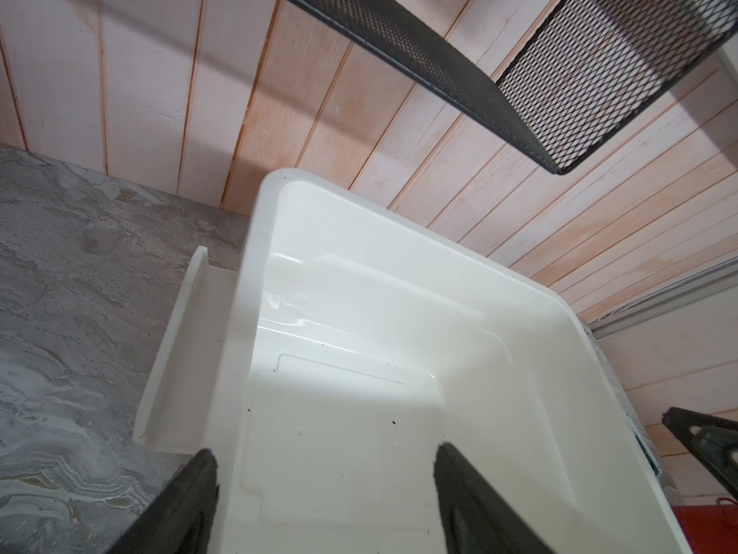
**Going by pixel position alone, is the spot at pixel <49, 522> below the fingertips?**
Yes.

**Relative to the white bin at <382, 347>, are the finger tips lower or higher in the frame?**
Lower.

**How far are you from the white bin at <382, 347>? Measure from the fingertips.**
~28.1 cm.

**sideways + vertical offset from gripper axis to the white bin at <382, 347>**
Right: 7.1 cm / down: 13.7 cm.

